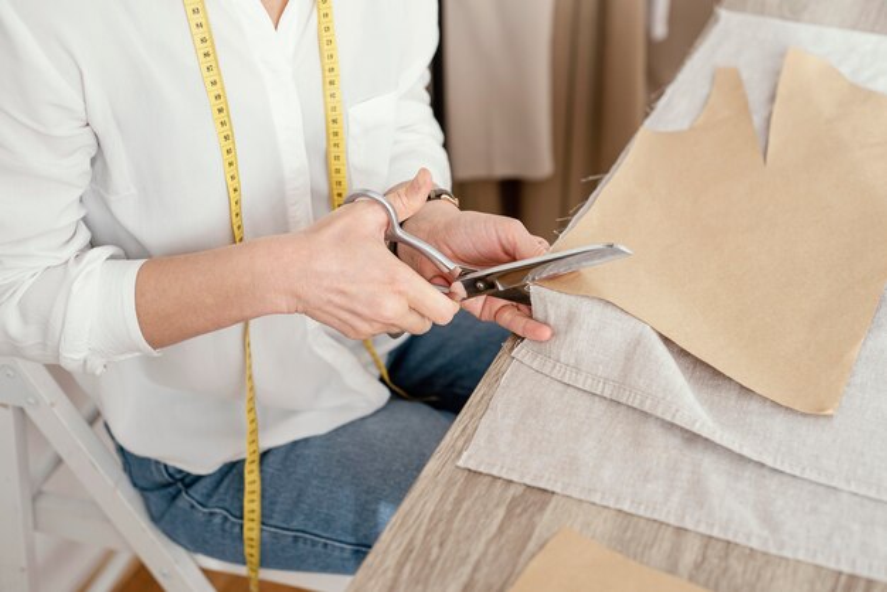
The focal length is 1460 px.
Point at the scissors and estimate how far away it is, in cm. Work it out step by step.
Position in the image: (498, 275)
Endpoints: (345, 201), (628, 255)
Span in the image = √((628 - 345)² + (255 - 201)²) = 288 px
True span ≈ 22.5 cm
Depth = focal length · true span / span in the image = 1460 · 22.5 / 288 = 114.1 cm
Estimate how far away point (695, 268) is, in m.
1.166
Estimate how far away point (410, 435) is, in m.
1.383
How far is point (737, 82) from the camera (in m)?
1.383
